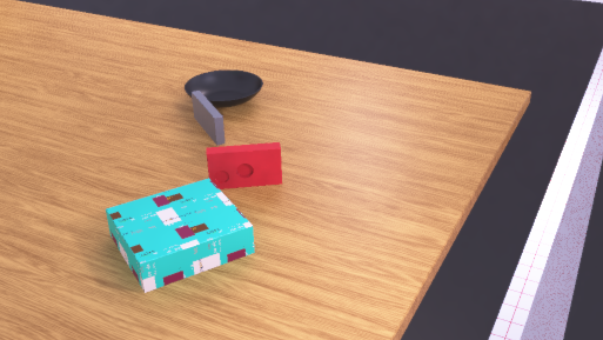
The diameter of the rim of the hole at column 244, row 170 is 2.8 centimeters.
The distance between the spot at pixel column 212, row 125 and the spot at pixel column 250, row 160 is 18.3 centimeters.
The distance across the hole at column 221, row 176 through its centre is 2.4 centimeters.
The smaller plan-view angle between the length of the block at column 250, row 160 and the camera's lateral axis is 7°.
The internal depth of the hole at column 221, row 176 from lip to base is 0.5 centimeters.
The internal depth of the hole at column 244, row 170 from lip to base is 1.0 centimeters.
